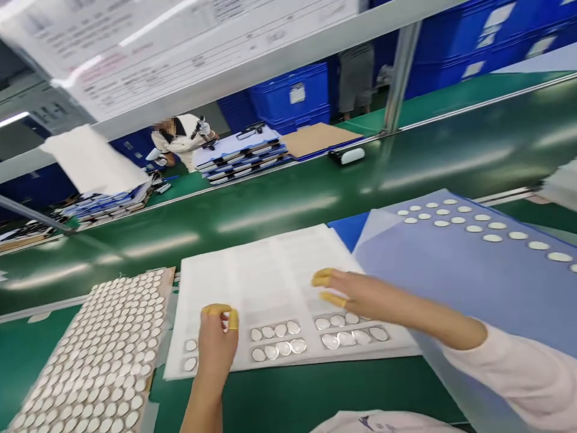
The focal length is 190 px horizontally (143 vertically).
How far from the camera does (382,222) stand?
1.928ft

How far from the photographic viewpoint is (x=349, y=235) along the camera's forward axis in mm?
594

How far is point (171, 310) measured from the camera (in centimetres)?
48.9

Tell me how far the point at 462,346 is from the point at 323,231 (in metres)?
0.374

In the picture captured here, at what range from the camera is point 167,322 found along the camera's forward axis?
1.539 ft

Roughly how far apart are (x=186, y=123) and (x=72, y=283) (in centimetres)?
156.2

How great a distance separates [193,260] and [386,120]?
118.3cm

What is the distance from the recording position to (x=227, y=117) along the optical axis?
347.6 centimetres

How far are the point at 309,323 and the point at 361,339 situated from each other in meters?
0.094

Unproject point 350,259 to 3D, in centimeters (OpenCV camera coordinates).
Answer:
(14.4, 14.2, 51.3)

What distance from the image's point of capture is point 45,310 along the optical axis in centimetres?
54.0

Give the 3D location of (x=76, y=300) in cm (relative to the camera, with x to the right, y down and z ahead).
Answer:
(-80.4, 43.1, 56.0)

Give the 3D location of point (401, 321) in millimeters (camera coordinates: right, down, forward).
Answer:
(132, 170, 270)

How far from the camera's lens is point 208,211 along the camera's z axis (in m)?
1.346

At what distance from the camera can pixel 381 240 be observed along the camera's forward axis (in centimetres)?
53.9

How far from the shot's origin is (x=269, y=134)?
101.5cm
